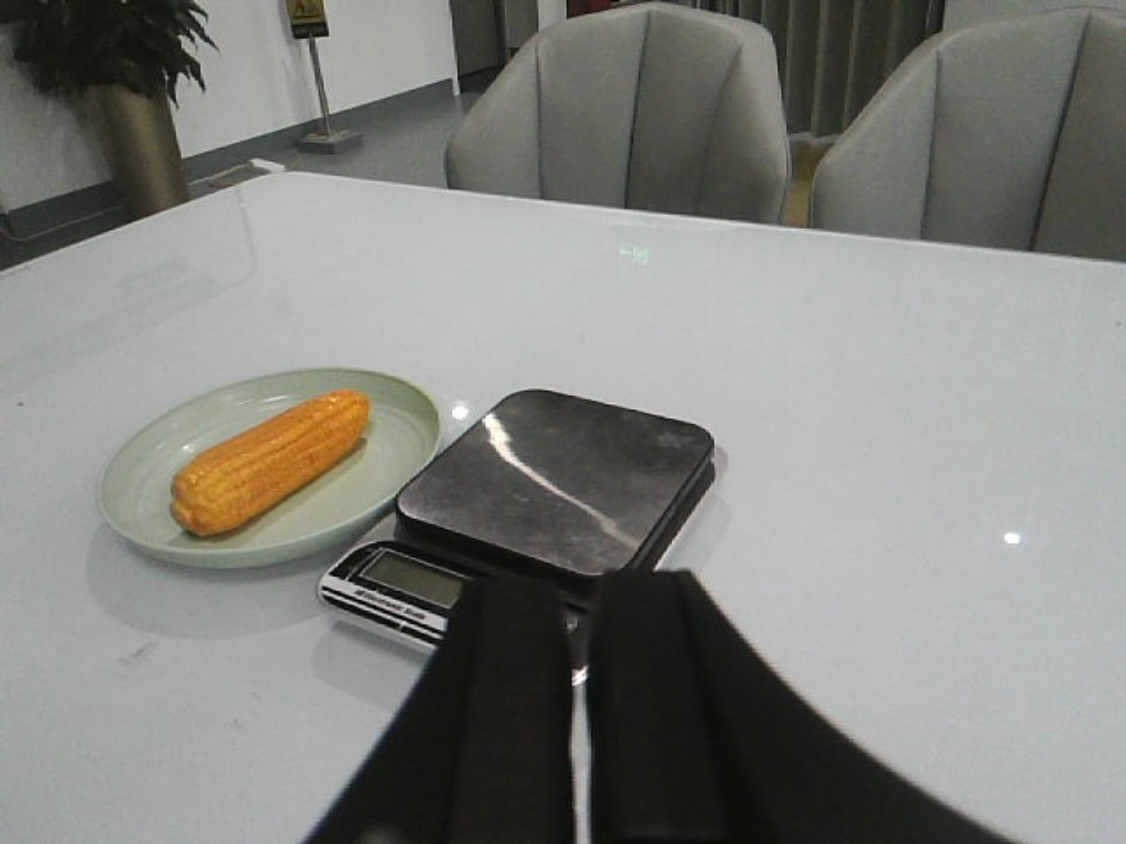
1. how far is it the plate at pixel 329,510 to the corn at pixel 236,479
[m]
0.05m.
2. The corn — how wide is it in reality, in m?
0.04m.
3. how far away is the corn from the camera in this shot
[m]
0.48m.
4. What length does the corn have, in m?
0.13m.
